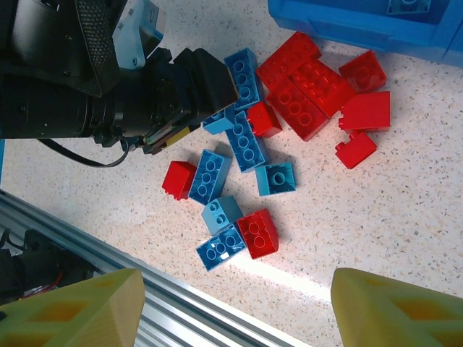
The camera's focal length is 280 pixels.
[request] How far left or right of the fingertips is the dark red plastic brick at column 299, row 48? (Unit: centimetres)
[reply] 6.7 centimetres right
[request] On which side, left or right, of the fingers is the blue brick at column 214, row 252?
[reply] left
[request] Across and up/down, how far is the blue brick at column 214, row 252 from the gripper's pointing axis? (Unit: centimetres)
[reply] 2.4 centimetres left, 15.9 centimetres down
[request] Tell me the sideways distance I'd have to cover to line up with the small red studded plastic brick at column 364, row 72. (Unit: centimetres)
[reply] 11.9 centimetres right
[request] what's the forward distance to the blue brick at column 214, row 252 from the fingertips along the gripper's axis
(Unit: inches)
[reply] approximately 7.7 inches
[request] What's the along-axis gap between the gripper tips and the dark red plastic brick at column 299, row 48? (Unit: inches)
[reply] approximately 9.8 inches
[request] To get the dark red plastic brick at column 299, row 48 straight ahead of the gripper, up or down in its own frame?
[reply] up
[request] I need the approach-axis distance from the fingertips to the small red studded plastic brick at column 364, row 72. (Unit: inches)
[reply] approximately 8.2 inches
